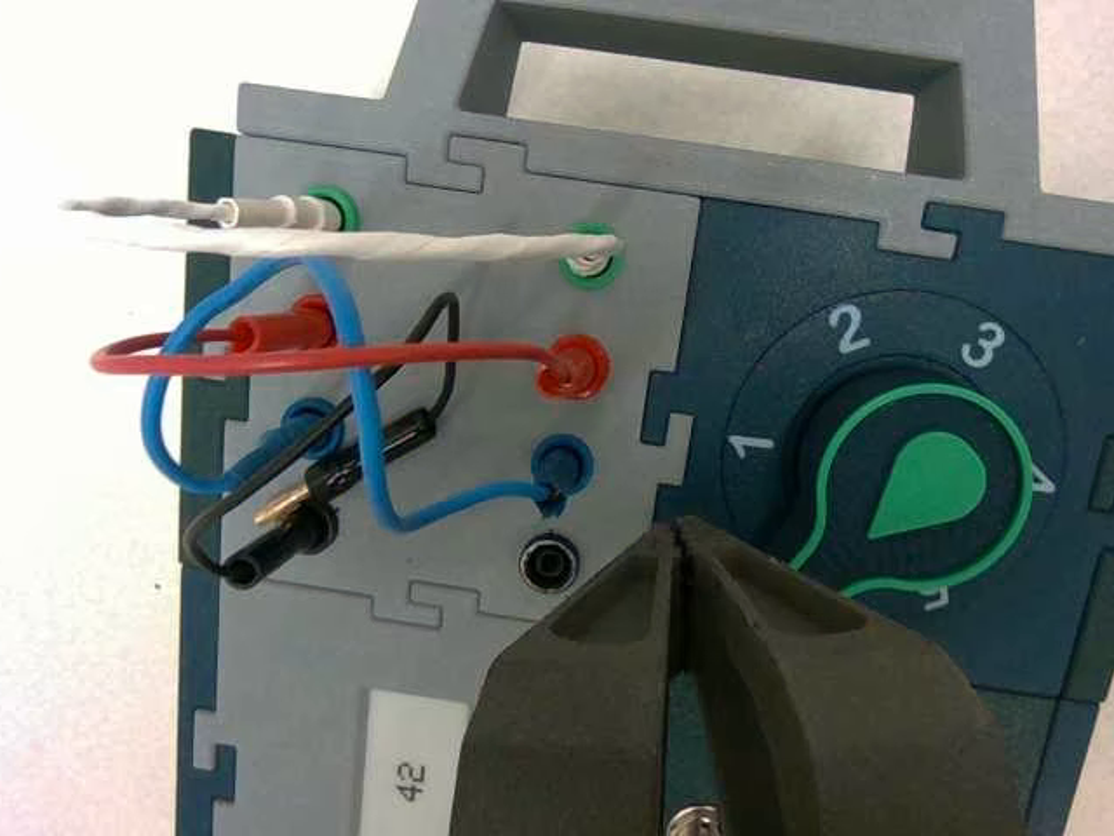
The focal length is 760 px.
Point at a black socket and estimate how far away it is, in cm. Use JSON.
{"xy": [547, 563], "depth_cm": 17.2}
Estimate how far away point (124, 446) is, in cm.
26.4
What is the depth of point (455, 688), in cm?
18.1
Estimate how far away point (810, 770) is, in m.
0.07
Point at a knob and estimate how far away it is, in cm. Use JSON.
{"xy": [916, 488], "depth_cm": 14.4}
